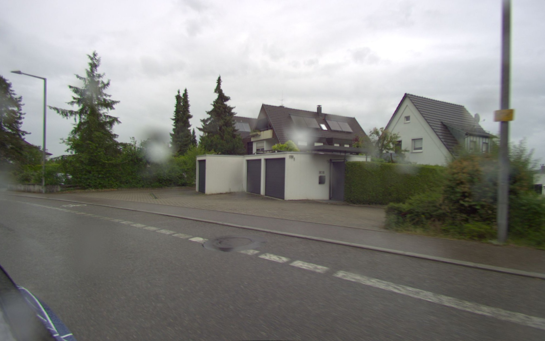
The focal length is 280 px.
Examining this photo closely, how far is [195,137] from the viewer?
159 ft

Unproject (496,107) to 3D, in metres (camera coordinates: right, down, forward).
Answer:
(4.13, -1.08, 5.11)

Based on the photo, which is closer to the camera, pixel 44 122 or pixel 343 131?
pixel 44 122

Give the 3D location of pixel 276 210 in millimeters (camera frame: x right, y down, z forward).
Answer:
(298, 1381, 9814)

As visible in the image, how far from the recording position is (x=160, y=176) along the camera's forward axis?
2332 centimetres

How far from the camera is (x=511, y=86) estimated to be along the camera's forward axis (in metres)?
4.91

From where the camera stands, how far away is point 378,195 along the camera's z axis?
14.6 metres

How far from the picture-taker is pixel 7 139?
34872 millimetres

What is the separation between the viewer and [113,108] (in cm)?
2395

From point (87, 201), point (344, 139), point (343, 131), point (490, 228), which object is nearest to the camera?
point (490, 228)

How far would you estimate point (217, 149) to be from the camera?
2893 cm

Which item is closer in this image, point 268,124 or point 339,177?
point 339,177

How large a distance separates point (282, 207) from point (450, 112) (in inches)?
975

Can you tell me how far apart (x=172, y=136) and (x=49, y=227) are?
37.5 metres

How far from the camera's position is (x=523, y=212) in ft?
17.2

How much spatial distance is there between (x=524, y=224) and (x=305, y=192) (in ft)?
32.8

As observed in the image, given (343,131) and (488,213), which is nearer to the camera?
(488,213)

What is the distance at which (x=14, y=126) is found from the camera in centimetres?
3838

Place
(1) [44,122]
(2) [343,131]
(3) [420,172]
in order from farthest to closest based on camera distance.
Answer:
(2) [343,131] > (1) [44,122] > (3) [420,172]

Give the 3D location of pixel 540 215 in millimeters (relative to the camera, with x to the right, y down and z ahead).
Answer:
(4859, 801, 5052)

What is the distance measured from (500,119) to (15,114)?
47.6 m

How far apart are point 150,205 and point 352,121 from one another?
123 ft

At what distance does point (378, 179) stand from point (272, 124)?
2192 cm
